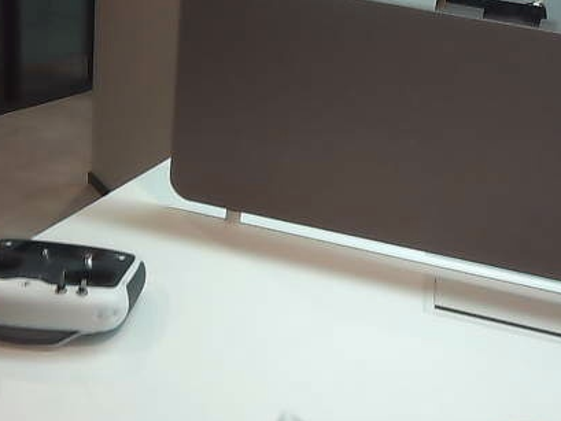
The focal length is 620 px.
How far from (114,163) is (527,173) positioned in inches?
99.47

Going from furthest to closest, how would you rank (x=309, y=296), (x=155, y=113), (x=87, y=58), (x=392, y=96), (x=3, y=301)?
(x=87, y=58), (x=155, y=113), (x=392, y=96), (x=309, y=296), (x=3, y=301)

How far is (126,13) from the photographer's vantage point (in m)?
2.589

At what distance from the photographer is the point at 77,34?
4.633 meters

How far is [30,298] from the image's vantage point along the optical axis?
23.00 inches

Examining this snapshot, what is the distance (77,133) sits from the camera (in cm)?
402.4

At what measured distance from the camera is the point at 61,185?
3.171 m

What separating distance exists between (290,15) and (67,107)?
13.311 ft

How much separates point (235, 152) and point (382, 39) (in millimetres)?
262

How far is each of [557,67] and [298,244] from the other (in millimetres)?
417

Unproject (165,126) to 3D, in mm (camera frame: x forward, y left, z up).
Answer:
(2489, 447, 325)

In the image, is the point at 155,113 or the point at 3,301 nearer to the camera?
the point at 3,301

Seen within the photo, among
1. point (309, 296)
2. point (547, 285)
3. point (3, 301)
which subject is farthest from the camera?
point (547, 285)

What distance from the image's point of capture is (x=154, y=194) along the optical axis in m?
1.021

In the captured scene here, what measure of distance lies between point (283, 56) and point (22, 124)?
3.604m

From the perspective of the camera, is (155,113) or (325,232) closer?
(325,232)

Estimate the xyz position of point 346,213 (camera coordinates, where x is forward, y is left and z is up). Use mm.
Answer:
(896, -95, -4)

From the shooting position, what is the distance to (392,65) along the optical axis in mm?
801

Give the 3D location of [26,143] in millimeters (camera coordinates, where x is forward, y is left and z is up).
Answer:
(3713, 1446, 381)

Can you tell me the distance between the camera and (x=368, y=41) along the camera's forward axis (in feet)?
2.625

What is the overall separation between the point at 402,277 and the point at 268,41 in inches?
14.41

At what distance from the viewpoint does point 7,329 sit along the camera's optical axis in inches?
23.65
